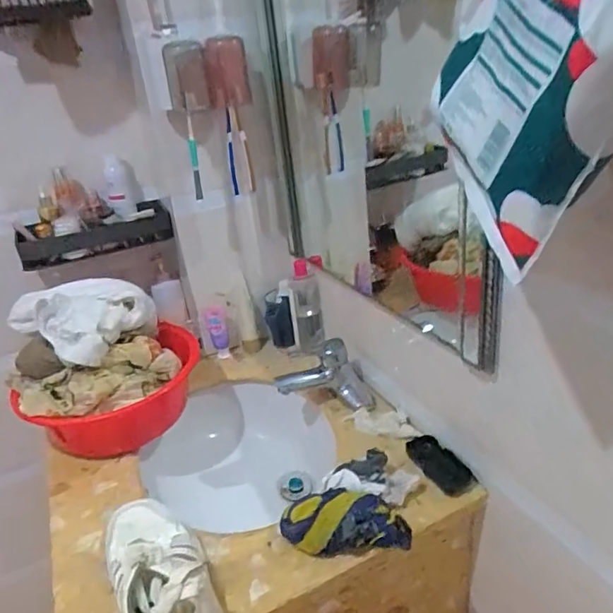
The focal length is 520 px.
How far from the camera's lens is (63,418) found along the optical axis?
31.77 inches

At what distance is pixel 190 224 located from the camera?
1025 millimetres

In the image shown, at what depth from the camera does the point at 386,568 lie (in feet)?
2.413

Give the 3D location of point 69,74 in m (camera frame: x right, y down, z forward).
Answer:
(-0.453, -0.443, 0.986)

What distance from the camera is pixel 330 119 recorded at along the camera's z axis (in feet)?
3.381

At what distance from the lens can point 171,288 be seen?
116.3cm

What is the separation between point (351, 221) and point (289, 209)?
7.42 inches

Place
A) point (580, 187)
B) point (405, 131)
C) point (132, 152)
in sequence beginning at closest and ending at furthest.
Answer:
1. point (580, 187)
2. point (132, 152)
3. point (405, 131)

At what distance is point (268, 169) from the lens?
3.349ft

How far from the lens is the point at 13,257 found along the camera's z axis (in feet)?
3.339

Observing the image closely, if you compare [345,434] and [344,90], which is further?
[344,90]

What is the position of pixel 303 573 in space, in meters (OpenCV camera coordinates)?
(-0.004, 0.338, 0.654)

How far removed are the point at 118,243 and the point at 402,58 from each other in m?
0.872

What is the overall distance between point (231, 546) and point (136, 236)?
2.010 feet

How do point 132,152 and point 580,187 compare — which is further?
point 132,152

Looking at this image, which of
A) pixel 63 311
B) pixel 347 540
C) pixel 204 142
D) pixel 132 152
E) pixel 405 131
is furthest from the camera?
pixel 405 131

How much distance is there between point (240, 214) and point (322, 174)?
201 millimetres

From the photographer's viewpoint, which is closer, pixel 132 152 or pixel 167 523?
pixel 167 523

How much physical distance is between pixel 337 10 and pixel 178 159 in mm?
431

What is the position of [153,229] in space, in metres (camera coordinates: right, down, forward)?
(-0.304, -0.154, 1.027)

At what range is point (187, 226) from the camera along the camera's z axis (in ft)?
3.368

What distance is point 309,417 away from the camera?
40.87 inches

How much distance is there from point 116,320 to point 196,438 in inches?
12.01
